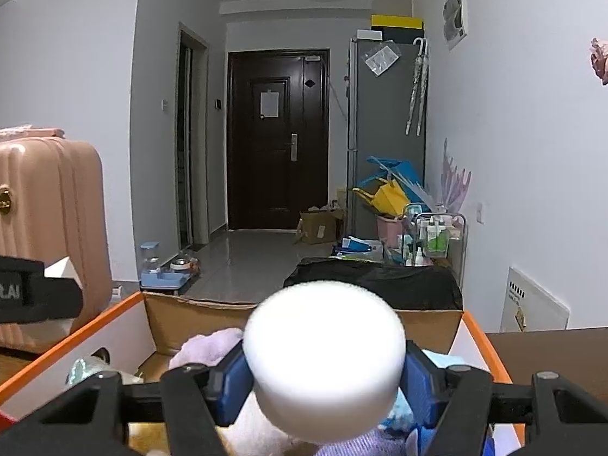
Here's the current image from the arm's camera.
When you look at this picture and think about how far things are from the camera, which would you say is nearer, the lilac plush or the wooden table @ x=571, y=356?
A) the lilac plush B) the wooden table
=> A
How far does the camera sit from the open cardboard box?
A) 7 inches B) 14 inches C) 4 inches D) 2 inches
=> B
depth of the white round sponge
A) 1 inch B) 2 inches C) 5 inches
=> C
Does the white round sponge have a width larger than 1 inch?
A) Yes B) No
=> A
